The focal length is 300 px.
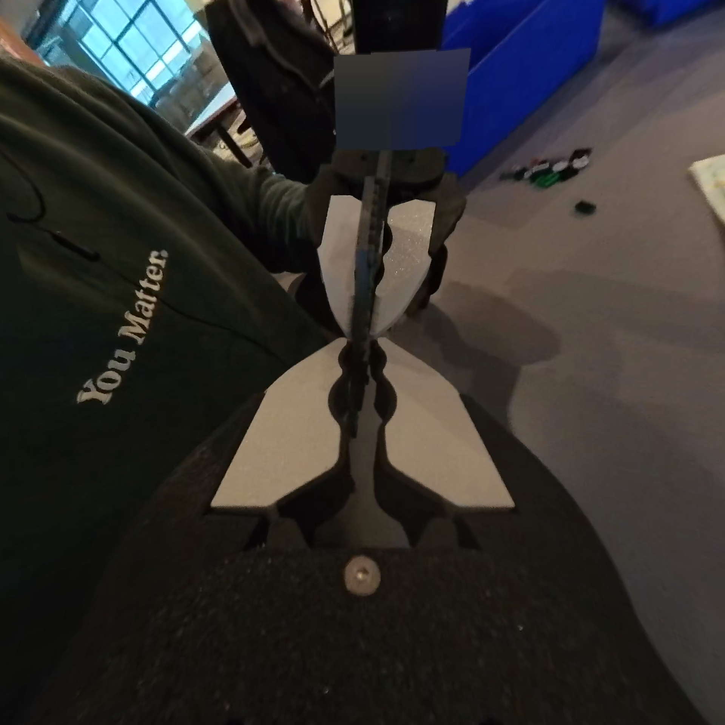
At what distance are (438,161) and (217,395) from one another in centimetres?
22.2

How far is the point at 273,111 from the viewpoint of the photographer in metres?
1.042

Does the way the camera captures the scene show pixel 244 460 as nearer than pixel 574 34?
Yes

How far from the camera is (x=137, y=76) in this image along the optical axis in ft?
14.557

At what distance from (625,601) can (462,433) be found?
4.1 centimetres

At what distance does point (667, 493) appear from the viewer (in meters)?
0.174

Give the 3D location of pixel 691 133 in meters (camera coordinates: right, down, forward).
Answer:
(0.305, -0.212, 0.282)

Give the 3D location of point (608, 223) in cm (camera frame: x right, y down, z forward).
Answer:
(22.4, -12.7, 27.8)

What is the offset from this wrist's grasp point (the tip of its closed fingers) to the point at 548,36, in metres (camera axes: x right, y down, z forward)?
(0.215, -0.370, 0.209)

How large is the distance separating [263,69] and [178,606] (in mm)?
1395

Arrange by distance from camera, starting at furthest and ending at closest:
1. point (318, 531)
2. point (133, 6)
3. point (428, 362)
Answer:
point (133, 6), point (428, 362), point (318, 531)

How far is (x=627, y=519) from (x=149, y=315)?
1.086ft

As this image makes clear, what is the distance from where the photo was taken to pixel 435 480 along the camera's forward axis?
0.069 metres

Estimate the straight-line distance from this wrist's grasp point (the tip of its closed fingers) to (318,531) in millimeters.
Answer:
197

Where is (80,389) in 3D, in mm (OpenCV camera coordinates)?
(-162, 15, 174)

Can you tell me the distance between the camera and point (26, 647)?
137 millimetres

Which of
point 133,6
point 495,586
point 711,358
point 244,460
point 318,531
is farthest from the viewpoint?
point 133,6

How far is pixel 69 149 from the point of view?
21.2 centimetres

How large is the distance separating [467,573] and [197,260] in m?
0.282

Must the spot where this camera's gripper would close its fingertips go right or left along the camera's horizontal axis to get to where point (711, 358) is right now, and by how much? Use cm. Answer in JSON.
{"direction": "right", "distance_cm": 22.4}

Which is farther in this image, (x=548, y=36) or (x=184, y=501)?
(x=548, y=36)

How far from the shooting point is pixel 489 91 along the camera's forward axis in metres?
0.357

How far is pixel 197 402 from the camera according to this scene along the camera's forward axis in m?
0.220

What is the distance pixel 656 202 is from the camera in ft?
0.870

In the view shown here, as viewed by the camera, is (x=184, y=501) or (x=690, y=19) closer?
(x=184, y=501)

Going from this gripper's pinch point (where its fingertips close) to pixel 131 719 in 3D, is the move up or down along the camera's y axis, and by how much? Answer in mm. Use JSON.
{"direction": "down", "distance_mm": 52}

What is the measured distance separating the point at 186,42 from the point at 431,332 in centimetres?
670.6
